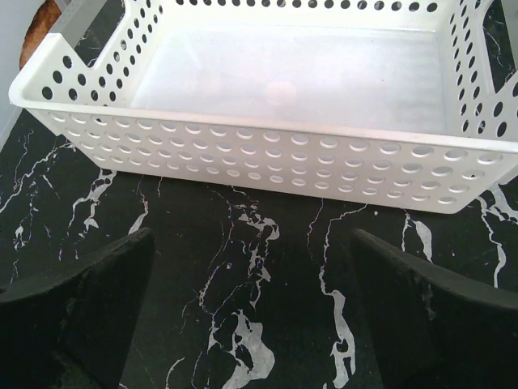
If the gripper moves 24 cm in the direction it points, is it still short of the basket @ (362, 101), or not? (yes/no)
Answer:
no
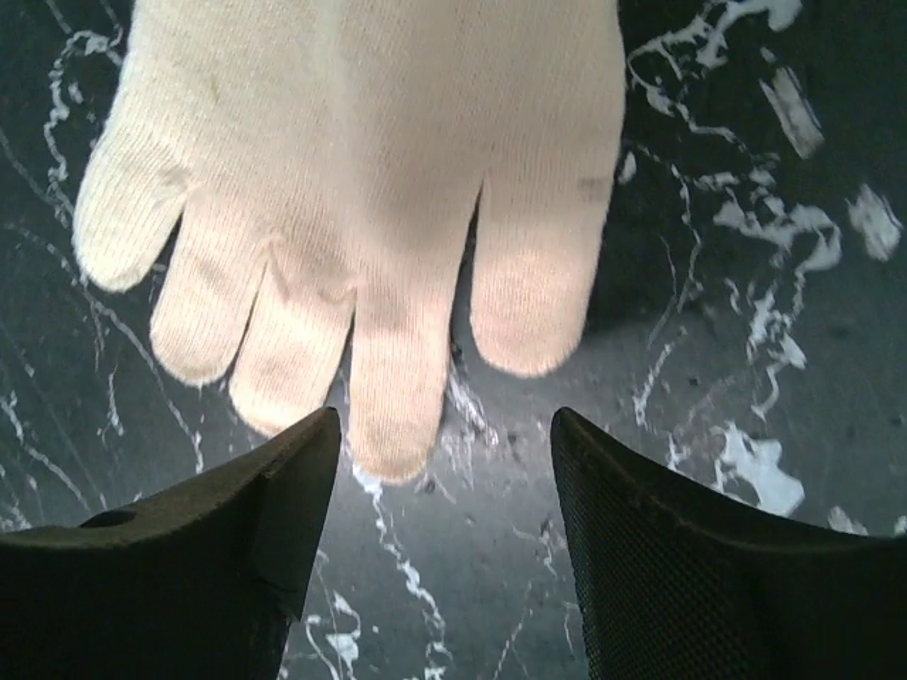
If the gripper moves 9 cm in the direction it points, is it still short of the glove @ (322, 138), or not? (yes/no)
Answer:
no
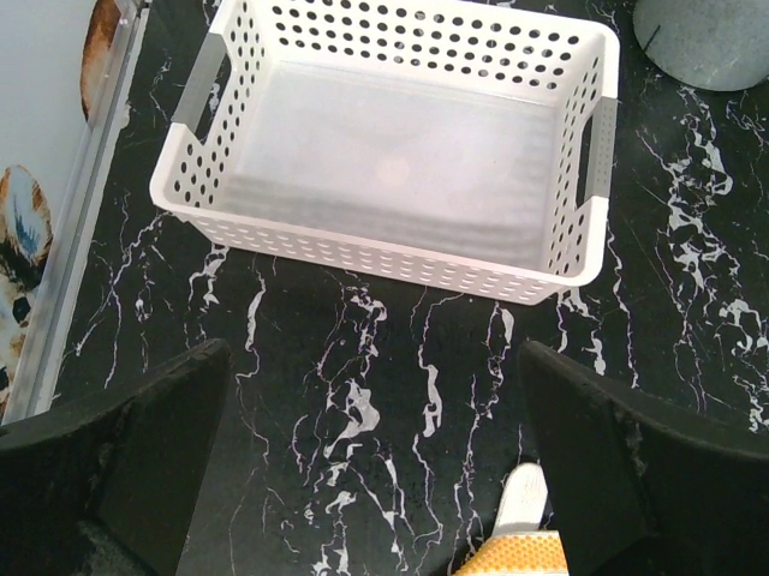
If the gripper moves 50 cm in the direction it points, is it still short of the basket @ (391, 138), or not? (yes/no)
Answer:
no
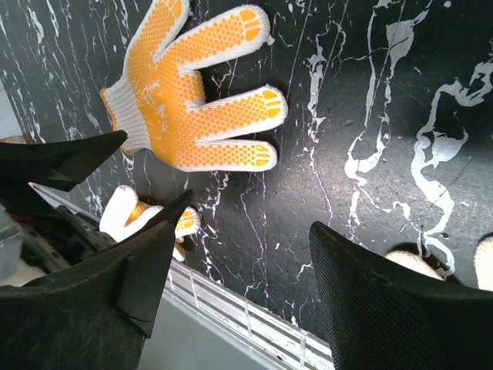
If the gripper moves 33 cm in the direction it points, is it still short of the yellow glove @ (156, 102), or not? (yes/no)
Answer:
no
